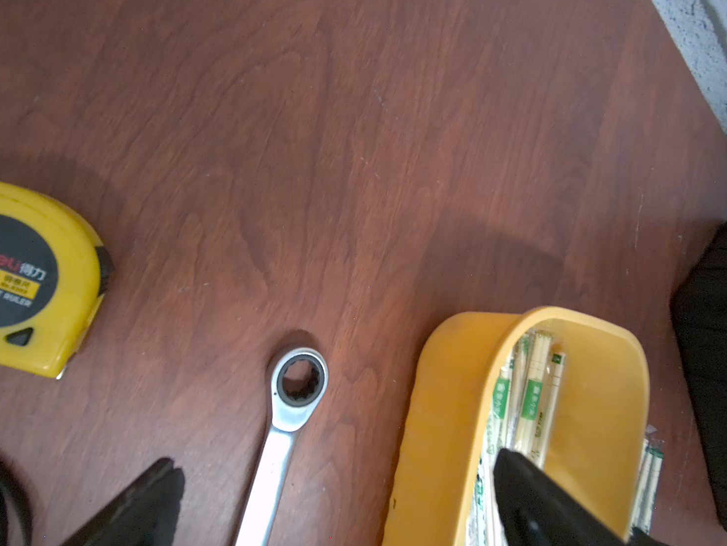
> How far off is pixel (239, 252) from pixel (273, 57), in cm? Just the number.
9.3
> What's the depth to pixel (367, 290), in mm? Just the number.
197
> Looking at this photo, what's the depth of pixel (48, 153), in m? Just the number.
0.122
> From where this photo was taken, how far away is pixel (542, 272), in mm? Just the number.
278
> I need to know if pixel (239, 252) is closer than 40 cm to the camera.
Yes
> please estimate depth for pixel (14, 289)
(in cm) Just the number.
10.1
